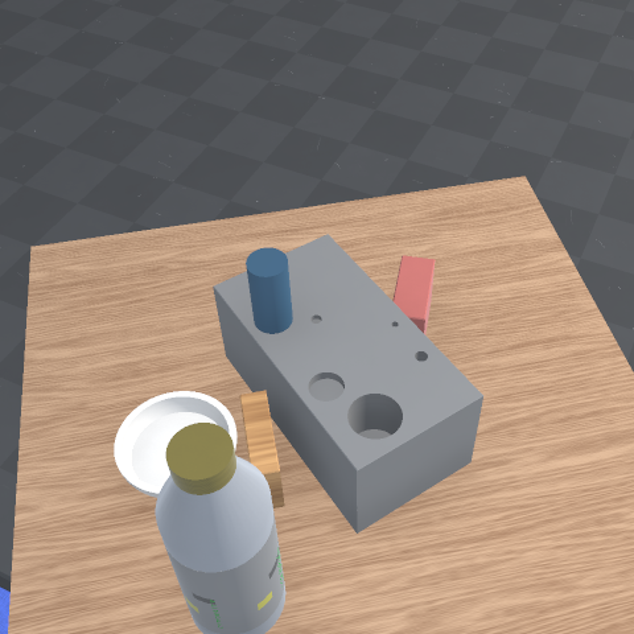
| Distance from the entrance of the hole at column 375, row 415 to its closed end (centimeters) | 3.8 centimetres |
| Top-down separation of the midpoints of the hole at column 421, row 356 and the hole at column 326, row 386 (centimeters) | 6.2 centimetres |
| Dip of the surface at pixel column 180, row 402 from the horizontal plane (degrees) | 72° |
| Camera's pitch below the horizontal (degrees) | 48° |
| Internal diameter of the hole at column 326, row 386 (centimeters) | 2.2 centimetres |
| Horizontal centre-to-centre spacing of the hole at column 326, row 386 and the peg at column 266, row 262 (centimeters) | 6.4 centimetres |
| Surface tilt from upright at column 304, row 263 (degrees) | 90° |
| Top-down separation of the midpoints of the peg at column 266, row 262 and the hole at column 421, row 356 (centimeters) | 9.8 centimetres |
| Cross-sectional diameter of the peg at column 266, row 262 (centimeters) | 2.5 centimetres |
